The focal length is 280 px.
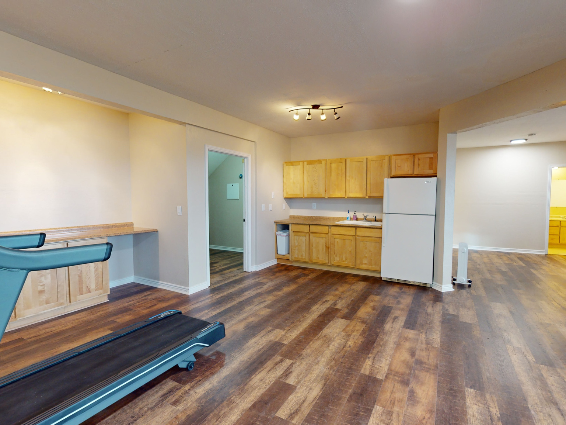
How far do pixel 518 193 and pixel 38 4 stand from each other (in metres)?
8.33

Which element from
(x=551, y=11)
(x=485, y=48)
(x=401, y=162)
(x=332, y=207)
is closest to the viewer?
(x=551, y=11)

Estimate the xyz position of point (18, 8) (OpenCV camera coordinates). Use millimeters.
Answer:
(-1816, -1408, 2083)

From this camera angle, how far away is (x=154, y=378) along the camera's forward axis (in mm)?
2180

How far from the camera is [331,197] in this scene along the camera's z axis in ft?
18.1

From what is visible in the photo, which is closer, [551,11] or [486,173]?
[551,11]

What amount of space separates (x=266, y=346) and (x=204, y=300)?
4.83 ft

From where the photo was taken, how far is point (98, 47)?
8.43ft

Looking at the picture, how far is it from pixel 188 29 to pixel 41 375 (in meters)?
2.66

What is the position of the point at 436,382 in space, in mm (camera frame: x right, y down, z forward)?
(1167, 1283, 2009)

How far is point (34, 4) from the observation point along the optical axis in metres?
2.02

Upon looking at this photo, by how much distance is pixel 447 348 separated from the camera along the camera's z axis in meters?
2.44

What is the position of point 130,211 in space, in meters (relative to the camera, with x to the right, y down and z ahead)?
(-2.40, -0.02, 4.64)

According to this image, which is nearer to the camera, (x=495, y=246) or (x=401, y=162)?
(x=401, y=162)

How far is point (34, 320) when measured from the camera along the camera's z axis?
3.27 metres

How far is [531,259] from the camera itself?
5.58 metres

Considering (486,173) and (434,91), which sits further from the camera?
(486,173)

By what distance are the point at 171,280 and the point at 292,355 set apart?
8.07 feet

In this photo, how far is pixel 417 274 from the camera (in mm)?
4144

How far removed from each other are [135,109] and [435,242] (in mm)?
4366

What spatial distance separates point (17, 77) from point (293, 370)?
3.33 metres

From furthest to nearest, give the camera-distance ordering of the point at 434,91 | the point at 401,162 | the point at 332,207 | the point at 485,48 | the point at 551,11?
the point at 332,207
the point at 401,162
the point at 434,91
the point at 485,48
the point at 551,11

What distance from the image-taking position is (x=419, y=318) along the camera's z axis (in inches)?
120
